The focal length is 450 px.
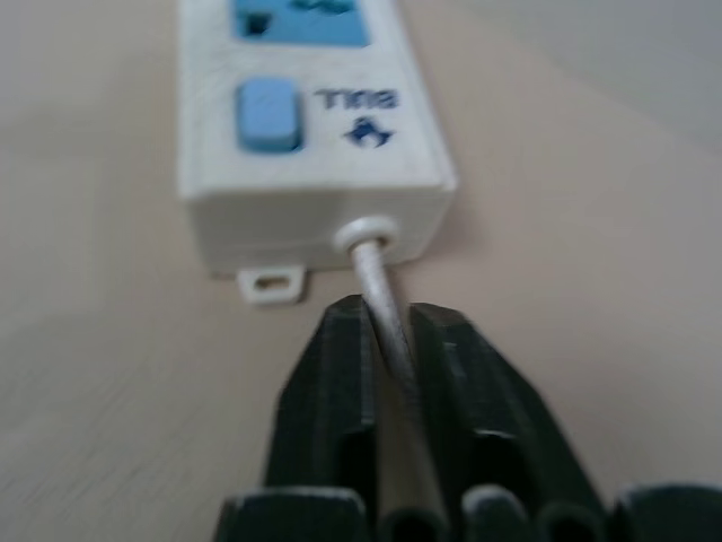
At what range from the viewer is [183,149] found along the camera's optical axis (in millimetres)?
90

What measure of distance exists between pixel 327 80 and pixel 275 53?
0.57 inches

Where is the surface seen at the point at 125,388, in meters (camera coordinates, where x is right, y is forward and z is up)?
(-0.053, 0.103, -0.028)

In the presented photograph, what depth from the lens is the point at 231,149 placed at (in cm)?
9.0

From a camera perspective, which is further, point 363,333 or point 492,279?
point 492,279

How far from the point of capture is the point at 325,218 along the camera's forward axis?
9.8 cm

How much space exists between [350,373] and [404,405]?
31 millimetres

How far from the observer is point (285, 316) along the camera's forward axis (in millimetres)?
117

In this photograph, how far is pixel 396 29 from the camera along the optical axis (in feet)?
0.40

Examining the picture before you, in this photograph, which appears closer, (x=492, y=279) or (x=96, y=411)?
(x=96, y=411)

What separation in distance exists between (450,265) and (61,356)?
104mm

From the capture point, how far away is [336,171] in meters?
0.09

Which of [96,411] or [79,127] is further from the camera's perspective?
[79,127]

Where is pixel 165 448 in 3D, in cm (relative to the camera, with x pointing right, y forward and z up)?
(-4.2, 9.9, -4.0)

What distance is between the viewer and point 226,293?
0.12 m

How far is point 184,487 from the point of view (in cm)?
9.6

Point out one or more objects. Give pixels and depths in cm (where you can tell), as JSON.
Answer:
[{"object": "blue switch", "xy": [269, 113], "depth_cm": 9.2}, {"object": "thin white cord", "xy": [378, 283]}]

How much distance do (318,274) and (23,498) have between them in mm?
79
